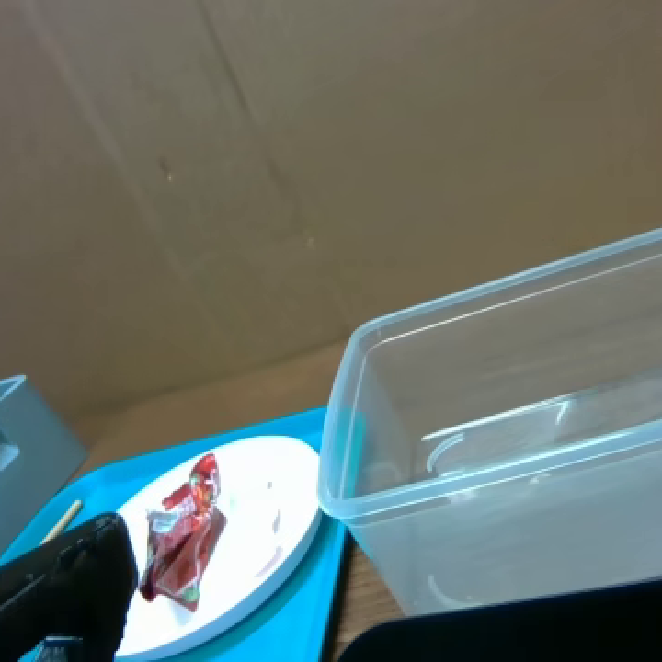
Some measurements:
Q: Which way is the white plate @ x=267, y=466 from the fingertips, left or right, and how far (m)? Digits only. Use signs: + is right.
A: -0.114
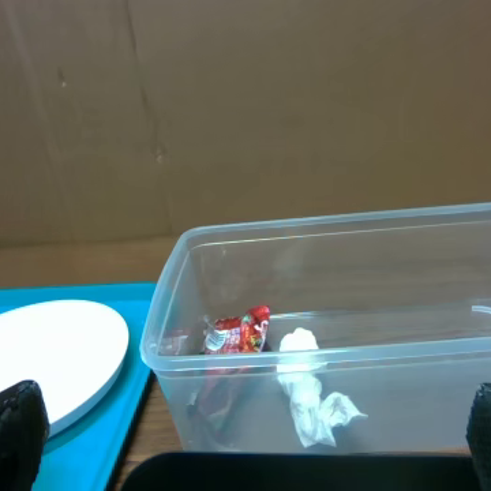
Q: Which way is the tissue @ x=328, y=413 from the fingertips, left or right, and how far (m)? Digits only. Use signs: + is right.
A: +0.045
